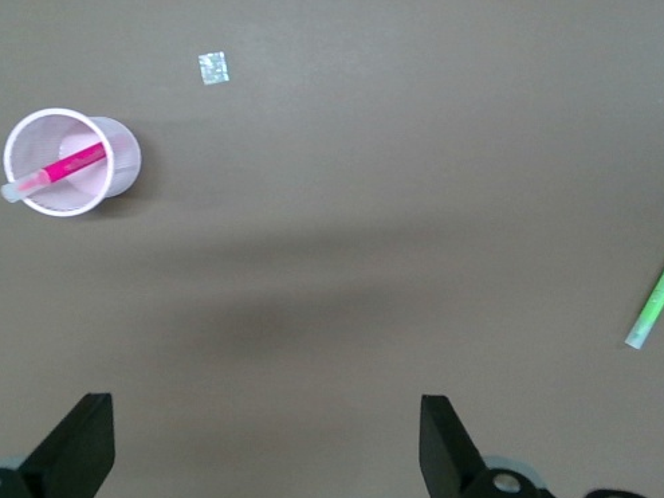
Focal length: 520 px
Up or down, and how much, to bring the fingers in line with the pink marker in the wrist camera picture? up: 3.2 in
Tell the distance of the fingers tips to the small white scrap at x=212, y=63. roughly 16.3 in
Compared with the jaws, is the pink marker on the left or the right? left
How far ahead, along the approach direction, is the pink marker from the gripper fingers? roughly 12.2 in
